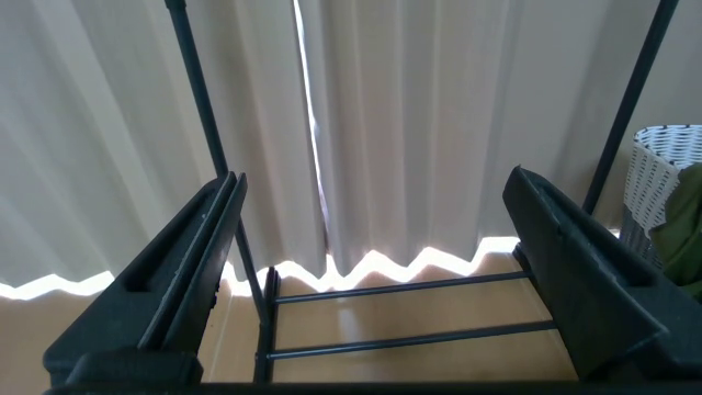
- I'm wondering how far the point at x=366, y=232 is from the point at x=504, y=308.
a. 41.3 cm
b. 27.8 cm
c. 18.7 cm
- a
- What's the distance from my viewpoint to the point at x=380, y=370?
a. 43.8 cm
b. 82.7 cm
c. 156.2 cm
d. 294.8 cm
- b
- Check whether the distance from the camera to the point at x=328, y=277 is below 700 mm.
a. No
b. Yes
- a
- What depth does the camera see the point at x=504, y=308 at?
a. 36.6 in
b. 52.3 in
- a
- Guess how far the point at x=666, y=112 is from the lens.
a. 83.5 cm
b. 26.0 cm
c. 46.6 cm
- a
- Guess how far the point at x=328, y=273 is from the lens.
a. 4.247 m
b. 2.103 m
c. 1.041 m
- c
